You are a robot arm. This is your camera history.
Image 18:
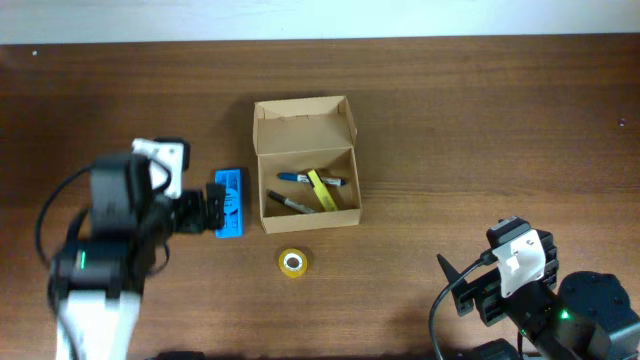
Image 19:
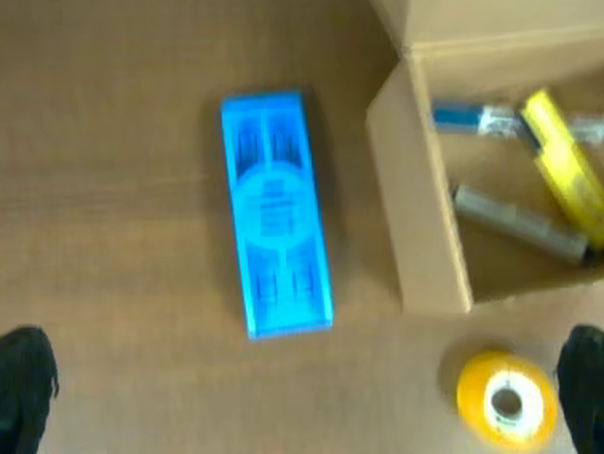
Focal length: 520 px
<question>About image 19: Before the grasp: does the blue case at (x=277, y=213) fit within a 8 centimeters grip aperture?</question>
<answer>Yes</answer>
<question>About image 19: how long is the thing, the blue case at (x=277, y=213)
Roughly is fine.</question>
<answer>Roughly 15 centimeters at its longest.</answer>
